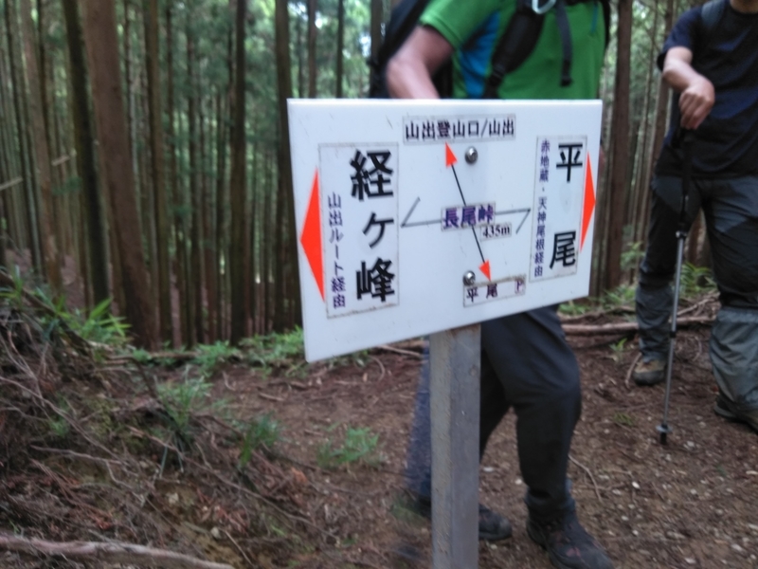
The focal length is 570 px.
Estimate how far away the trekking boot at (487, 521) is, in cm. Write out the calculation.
Edge pixels: (417, 495), (511, 534)
Actual size ≈ 28.8 cm
Apparent size = sqrt((511 - 417)^2 + (534 - 495)^2) = 102 px
Depth = focal length * actual size / apparent size = 570 * 28.8 / 102 = 160.9 cm
